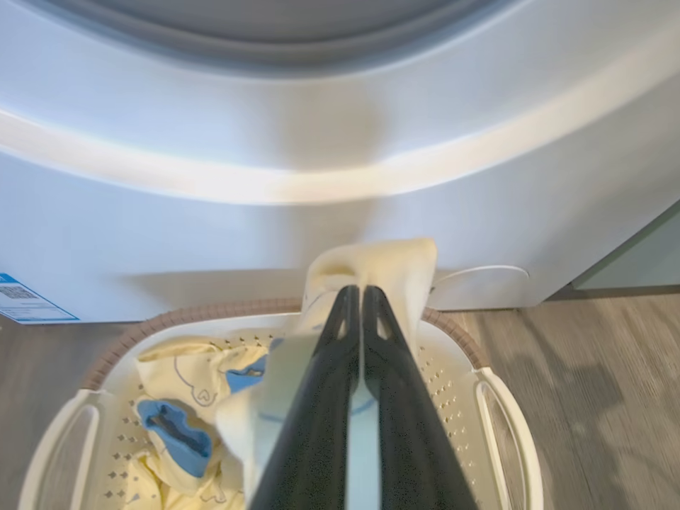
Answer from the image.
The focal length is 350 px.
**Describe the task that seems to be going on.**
The gripper seems to be moving laundry between a basket and a washing machine or dryer.

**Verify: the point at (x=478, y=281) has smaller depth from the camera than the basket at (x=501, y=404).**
No

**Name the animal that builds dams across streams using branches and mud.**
The beaver

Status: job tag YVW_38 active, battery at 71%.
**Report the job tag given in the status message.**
YVW_38

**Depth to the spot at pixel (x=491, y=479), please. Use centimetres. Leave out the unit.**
23.4

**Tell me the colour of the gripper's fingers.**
The gripper's fingers are black.

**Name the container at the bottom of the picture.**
A laundry basket

